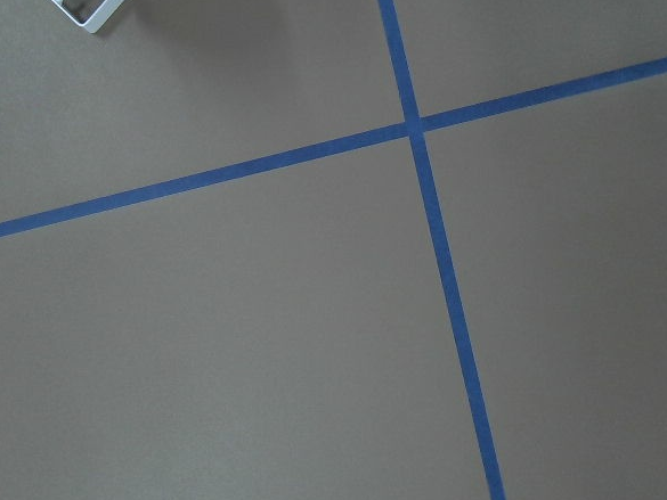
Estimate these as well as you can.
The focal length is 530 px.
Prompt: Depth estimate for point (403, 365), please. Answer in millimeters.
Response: 371 mm

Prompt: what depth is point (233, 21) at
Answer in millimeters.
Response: 368 mm

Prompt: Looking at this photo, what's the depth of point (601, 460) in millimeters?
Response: 363 mm

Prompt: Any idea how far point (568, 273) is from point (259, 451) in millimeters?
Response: 249 mm

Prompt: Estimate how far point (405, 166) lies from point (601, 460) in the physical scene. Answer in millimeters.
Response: 242 mm

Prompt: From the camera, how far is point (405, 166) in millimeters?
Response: 364 mm

